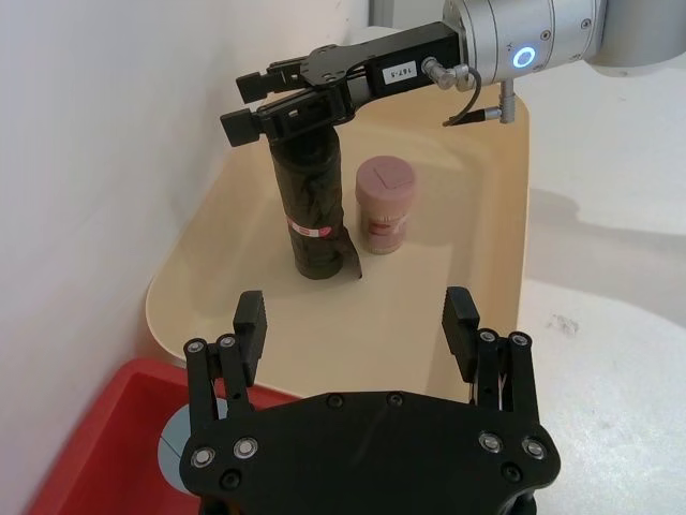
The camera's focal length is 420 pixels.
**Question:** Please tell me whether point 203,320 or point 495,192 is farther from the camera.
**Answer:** Point 495,192.

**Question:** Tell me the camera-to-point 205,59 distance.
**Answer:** Around 28.4cm.

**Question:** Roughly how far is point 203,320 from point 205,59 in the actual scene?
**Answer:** Around 19.2cm.

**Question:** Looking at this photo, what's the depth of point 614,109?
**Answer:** Around 51.8cm.

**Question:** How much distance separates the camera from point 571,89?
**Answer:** Around 54.1cm.

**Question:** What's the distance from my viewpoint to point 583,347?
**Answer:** Around 34.1cm.

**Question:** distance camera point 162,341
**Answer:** Around 26.1cm.

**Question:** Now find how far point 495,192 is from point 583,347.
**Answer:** Around 16.4cm.

